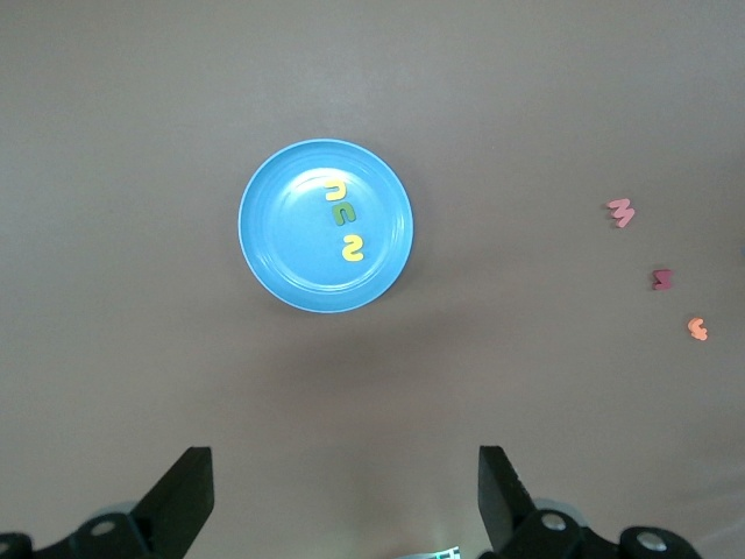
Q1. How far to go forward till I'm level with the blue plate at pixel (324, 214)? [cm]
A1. 37.2 cm in the pointing direction.

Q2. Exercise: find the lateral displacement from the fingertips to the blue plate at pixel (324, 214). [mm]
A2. 51 mm to the left, roughly.

